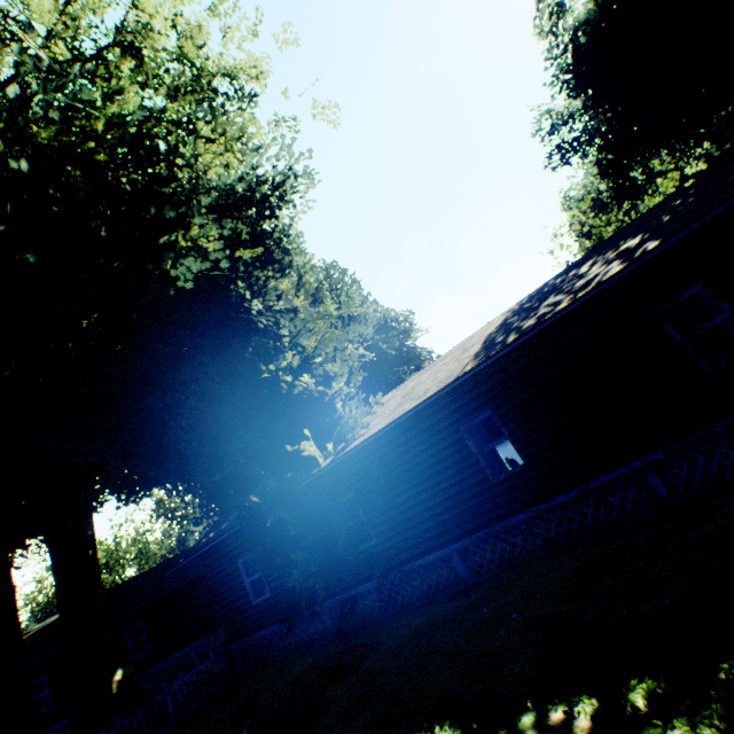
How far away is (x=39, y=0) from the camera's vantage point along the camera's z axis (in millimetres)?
5324

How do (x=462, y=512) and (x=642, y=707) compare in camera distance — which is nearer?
(x=642, y=707)

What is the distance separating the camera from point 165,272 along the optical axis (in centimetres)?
1134

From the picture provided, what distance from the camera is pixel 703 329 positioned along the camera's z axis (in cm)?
747

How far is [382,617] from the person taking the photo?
10.8 metres

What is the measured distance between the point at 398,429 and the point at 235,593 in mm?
9348

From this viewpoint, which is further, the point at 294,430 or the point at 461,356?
the point at 294,430

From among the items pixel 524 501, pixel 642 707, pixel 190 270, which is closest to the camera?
pixel 642 707

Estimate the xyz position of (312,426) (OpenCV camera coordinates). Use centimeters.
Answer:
(-191, 207, 1285)

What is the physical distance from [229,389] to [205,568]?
769 centimetres

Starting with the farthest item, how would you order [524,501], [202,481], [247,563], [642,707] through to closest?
[247,563] > [202,481] > [524,501] > [642,707]

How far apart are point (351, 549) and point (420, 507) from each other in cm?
280

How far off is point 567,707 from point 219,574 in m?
13.5

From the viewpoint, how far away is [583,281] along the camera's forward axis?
8.54 metres

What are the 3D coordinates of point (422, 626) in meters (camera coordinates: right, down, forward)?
(1.31, 6.13, 8.66)

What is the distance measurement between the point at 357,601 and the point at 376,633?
1232mm

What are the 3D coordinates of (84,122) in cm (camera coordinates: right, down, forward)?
(-525, -455, 682)

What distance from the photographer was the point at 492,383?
9453 millimetres

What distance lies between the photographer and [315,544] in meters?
12.0

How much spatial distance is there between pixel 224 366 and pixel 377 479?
7.23 m

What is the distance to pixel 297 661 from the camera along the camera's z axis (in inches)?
448

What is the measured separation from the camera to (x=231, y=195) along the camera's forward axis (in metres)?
13.1
